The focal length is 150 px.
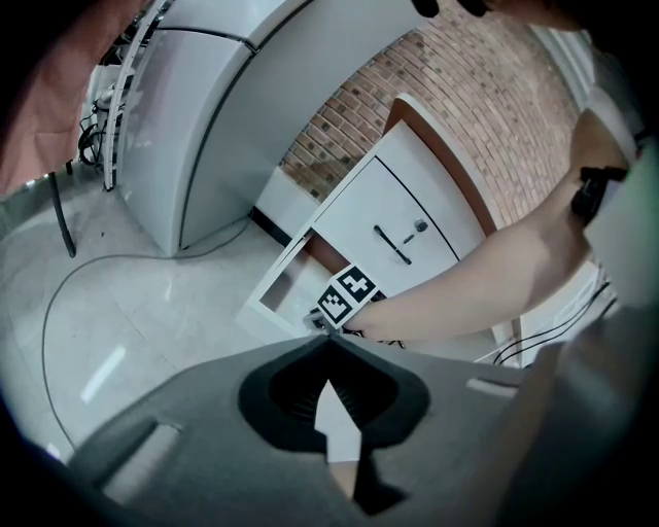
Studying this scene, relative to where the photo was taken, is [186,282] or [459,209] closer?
[459,209]

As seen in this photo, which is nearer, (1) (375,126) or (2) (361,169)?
(2) (361,169)

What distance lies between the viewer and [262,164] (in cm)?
58.5

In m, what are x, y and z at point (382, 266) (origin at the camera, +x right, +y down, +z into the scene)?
(0.120, 0.011, 0.342)

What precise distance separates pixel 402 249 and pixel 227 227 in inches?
32.15

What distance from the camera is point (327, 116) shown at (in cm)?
60.3

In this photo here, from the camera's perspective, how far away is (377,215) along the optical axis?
0.954 feet

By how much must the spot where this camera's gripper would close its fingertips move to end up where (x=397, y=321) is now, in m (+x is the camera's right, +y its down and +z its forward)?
(0.088, 0.032, 0.091)

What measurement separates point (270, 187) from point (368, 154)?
2.363 ft

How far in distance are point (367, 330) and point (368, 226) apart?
0.197m

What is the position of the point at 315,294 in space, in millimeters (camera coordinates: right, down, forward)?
(-41, 98, 444)

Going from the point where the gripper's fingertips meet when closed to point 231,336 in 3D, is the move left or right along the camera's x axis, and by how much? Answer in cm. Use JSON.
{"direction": "left", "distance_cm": 36.5}

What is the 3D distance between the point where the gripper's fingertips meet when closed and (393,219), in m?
0.252

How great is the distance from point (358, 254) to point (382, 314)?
0.155 m

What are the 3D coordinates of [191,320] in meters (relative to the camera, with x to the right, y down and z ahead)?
(-0.471, 0.202, 0.406)

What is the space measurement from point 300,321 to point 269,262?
51.6cm

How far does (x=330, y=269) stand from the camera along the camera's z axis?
0.516 meters

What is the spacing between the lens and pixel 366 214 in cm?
29.5

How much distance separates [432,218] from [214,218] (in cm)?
76.2

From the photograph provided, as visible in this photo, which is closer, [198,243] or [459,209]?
[459,209]

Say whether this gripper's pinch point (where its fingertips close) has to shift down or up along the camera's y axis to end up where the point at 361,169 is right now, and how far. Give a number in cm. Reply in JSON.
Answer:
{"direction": "up", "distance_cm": 22.1}

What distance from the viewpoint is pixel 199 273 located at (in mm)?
510

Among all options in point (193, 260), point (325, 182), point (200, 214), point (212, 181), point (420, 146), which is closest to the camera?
point (420, 146)

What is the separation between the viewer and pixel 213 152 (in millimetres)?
312

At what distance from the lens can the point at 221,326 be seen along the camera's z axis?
47.3 cm

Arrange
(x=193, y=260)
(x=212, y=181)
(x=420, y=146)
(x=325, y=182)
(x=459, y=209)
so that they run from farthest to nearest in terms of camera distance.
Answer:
(x=325, y=182) → (x=193, y=260) → (x=212, y=181) → (x=459, y=209) → (x=420, y=146)

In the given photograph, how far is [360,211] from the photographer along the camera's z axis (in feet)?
0.966
